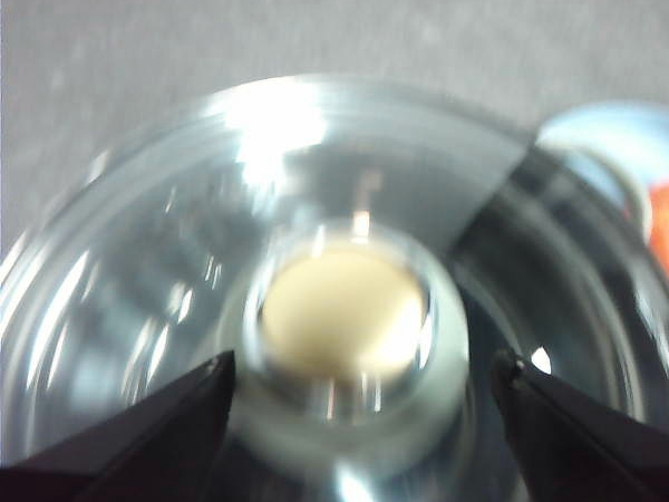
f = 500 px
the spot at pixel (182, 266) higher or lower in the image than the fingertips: Higher.
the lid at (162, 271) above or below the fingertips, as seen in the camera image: Above.
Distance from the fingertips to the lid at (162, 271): 112 millimeters.
